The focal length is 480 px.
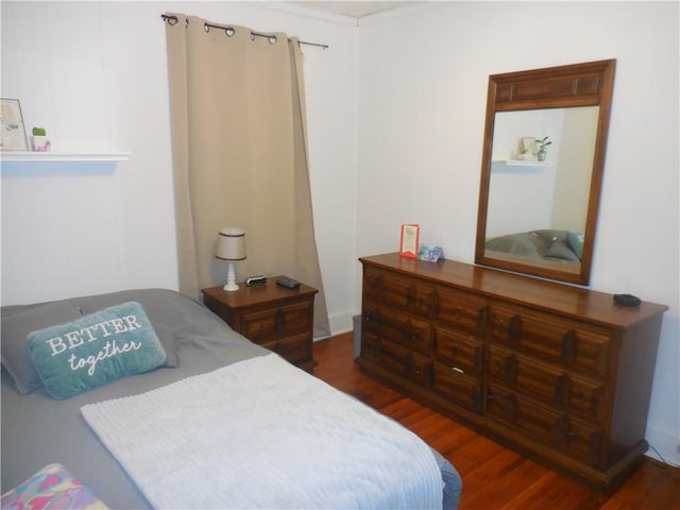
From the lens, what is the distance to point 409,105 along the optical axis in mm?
3430

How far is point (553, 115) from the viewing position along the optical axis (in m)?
2.59

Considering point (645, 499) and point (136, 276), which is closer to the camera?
point (645, 499)

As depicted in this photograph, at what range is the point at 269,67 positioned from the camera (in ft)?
10.7

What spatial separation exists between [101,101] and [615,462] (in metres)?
3.18

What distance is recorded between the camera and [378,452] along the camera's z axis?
5.10 ft

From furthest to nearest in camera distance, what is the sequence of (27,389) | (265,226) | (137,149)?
(265,226) → (137,149) → (27,389)

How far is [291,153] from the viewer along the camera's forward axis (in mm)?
3451

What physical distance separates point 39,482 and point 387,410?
77.9 inches

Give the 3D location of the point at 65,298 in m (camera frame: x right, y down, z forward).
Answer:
(-1.53, 0.24, 2.69)

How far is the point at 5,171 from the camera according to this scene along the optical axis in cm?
241

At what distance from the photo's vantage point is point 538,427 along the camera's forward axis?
2.40 metres

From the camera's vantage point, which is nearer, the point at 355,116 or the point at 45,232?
the point at 45,232

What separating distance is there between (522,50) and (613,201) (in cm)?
99

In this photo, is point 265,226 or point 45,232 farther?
point 265,226

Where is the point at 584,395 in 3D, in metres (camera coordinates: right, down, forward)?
(1.11, 0.64, 2.20)

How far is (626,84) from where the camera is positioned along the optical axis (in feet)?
7.64

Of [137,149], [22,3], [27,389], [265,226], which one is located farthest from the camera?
[265,226]

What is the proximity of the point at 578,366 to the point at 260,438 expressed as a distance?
1.48 meters

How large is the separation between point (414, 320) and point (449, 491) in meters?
1.28

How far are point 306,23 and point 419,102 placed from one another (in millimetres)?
988

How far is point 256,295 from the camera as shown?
3043 mm

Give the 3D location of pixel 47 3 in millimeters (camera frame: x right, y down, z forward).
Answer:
(-1471, -1263, 2432)
